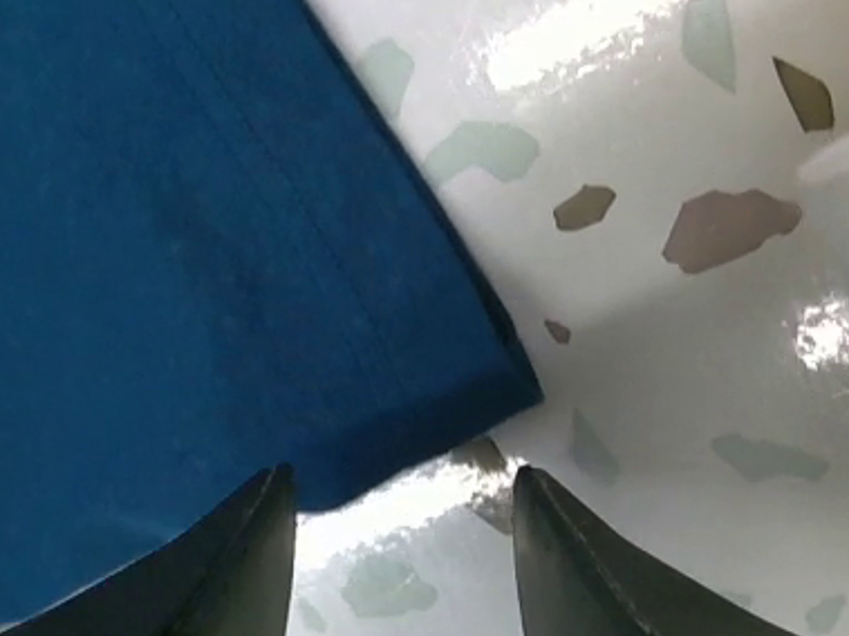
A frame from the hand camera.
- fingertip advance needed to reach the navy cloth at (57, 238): 5.3 cm
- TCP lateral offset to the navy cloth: Left: 6.9 cm
